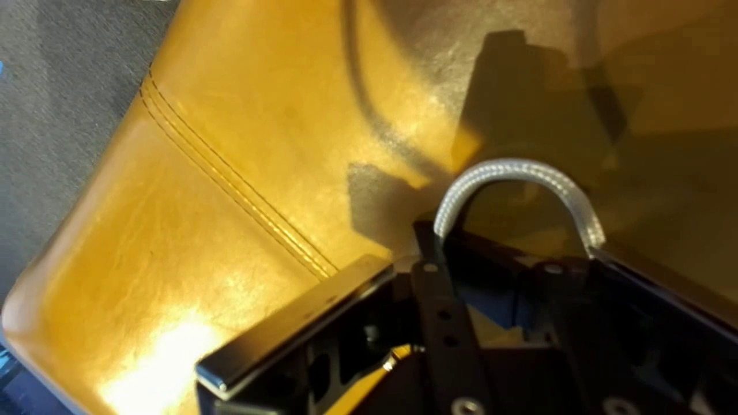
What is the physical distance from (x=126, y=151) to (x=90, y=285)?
0.309ft

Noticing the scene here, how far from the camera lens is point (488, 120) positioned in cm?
14.0

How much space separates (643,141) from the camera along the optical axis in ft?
0.42

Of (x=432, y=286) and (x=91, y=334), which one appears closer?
(x=432, y=286)

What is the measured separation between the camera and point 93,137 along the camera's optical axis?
1.26 metres

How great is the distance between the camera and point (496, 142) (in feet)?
0.47

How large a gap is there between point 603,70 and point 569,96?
1.1 centimetres

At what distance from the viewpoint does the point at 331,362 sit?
10.8cm

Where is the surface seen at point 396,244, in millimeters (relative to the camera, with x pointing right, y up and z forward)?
(12, -15, 174)

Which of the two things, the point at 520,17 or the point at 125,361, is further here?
the point at 125,361

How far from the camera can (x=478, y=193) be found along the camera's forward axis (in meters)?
0.15

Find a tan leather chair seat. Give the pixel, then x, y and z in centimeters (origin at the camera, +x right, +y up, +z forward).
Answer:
[259, 104], at (-4.4, 4.1, 16.9)

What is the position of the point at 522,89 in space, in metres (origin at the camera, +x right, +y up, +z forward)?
(0.048, 0.037, 0.132)

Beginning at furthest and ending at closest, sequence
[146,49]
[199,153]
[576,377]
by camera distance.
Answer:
[146,49] > [199,153] > [576,377]

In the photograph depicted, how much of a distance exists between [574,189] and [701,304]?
0.05m

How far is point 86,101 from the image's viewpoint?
47.58 inches

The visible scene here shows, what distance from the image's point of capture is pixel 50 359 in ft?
0.89

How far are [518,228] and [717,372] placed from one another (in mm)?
71
